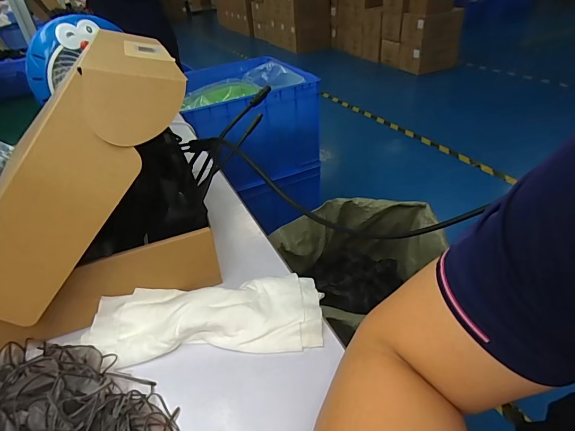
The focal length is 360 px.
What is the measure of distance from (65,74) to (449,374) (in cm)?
81.0

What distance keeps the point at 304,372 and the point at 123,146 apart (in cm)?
26.0

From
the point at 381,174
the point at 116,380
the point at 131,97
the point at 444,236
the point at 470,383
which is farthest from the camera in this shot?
the point at 381,174

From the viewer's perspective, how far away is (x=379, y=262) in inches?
42.49

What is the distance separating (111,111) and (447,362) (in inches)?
12.23

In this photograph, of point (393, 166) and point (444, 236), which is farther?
point (393, 166)

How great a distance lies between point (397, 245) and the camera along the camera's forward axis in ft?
3.359

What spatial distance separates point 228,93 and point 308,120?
0.326 metres

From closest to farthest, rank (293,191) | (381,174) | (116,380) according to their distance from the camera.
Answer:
(116,380)
(293,191)
(381,174)

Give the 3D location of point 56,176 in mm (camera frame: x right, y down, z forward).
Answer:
(-189, -32, 291)

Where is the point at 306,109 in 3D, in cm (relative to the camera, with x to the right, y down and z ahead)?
(6.8, -37.6, 129.0)

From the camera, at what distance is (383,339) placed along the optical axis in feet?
0.917

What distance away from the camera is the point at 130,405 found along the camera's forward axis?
309 millimetres

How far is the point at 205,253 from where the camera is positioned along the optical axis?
41.1cm

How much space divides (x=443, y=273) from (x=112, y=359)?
314mm

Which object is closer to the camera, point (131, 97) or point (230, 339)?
point (131, 97)

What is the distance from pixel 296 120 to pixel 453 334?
3.742 ft

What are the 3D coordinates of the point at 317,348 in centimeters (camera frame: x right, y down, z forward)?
(3.0, 13.3, 36.3)

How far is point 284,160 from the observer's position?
136.3 cm

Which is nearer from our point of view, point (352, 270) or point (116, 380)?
point (116, 380)

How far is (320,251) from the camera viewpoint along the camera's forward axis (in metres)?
1.068

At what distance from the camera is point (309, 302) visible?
399 millimetres

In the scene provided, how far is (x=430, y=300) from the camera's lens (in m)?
0.260
